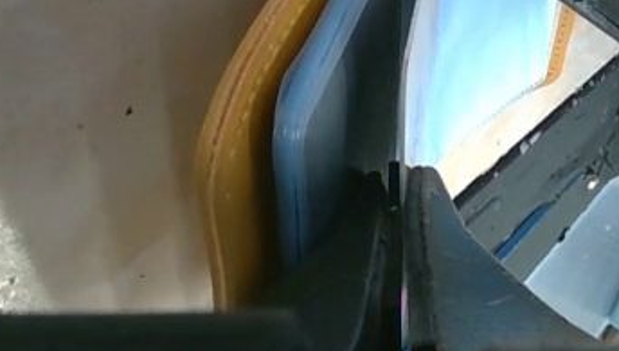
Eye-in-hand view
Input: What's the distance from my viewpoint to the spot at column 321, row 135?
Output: Approximately 111 mm.
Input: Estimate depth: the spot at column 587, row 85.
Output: 338 mm.
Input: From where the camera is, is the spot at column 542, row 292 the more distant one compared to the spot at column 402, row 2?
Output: Yes.
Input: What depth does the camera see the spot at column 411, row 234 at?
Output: It's 108 mm away.
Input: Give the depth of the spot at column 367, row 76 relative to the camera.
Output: About 127 mm from the camera.
